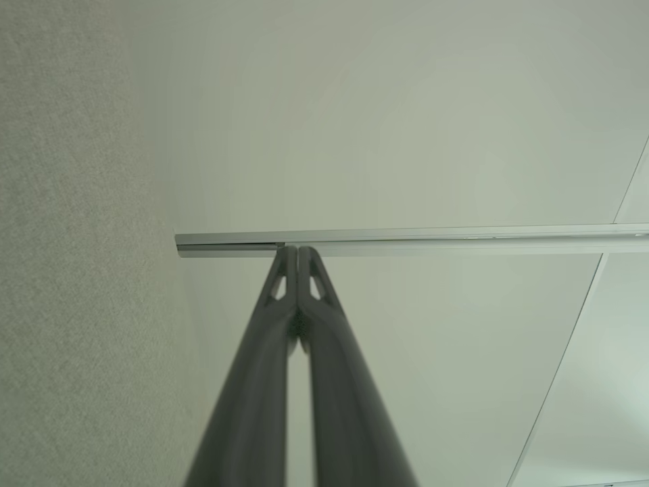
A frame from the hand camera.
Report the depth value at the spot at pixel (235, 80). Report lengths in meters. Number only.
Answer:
0.590
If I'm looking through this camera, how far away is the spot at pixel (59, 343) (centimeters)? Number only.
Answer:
20.0
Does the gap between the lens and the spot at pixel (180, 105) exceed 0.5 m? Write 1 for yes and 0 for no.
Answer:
1
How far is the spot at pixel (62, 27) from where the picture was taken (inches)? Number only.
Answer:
8.1
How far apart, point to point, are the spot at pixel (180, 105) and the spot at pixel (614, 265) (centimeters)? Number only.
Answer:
96.6
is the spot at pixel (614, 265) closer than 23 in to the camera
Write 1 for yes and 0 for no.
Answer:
0
